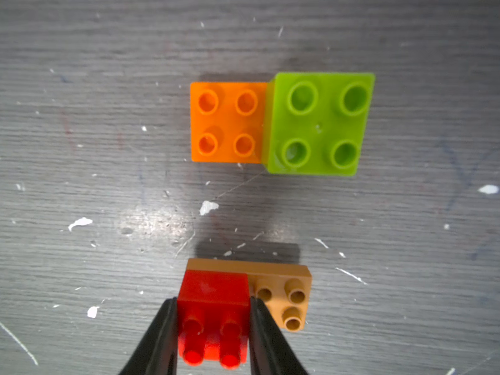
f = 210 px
Question: If this photo were mirrored top-to-bottom, would the lime square brick @ (319,123) appear on the left or right of the reddish square brick @ (212,287)?
A) right B) left
Answer: A) right

Question: If you convert top-origin pixel y to y-up coordinates using y' = height - y, which has the smaller y', the reddish square brick @ (212,287) or the lime square brick @ (319,123)?
A) the reddish square brick B) the lime square brick
Answer: A) the reddish square brick

Question: Cutting a taut straight cable from the camera to each object, which object, the lime square brick @ (319,123) or the orange-brown oblong brick @ (285,292), gets the longer cable?
A) the lime square brick B) the orange-brown oblong brick
Answer: B) the orange-brown oblong brick

Question: If some code reports x(the reddish square brick @ (212,287)) < x(the lime square brick @ (319,123)) for this photo, which way across the image, left or right, does its x-axis run?
A) left B) right
Answer: B) right

Question: Scanning this photo from bottom to top, which of the orange-brown oblong brick @ (285,292) or the lime square brick @ (319,123) do you reach last?
A) the orange-brown oblong brick B) the lime square brick
Answer: B) the lime square brick

